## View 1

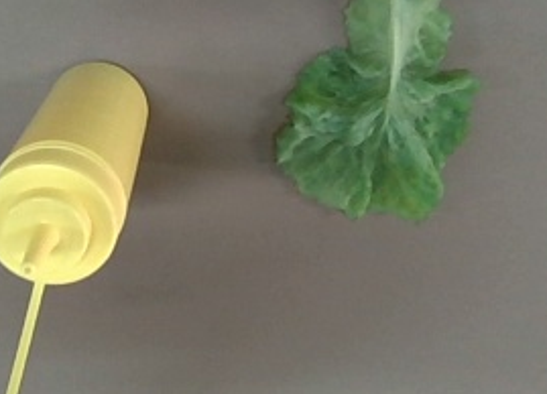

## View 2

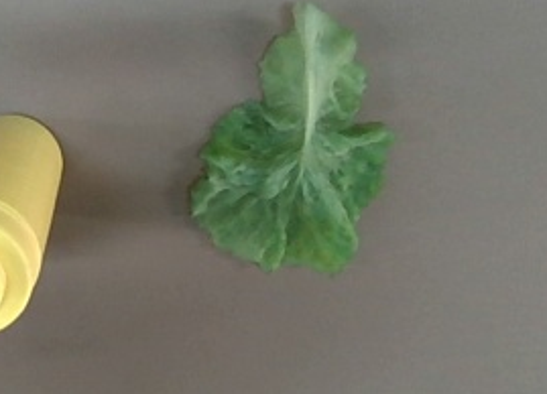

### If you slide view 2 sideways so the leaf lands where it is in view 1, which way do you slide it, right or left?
right

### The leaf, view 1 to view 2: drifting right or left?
left

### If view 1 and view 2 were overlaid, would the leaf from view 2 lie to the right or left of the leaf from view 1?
left

